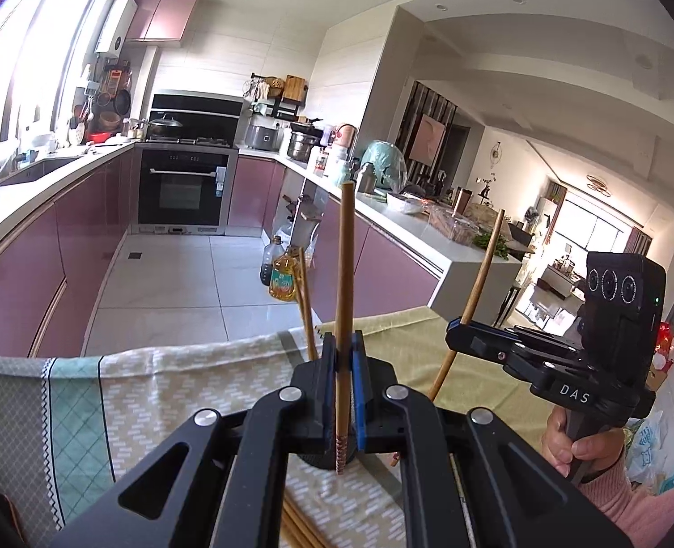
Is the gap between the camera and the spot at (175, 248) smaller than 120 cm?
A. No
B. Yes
A
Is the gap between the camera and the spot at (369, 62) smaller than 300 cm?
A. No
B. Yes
B
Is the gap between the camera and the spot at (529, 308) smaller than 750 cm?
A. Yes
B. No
A
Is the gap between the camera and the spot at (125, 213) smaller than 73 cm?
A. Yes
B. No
B
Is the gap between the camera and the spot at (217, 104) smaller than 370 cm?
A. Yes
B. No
A
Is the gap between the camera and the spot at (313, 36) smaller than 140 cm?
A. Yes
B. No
B
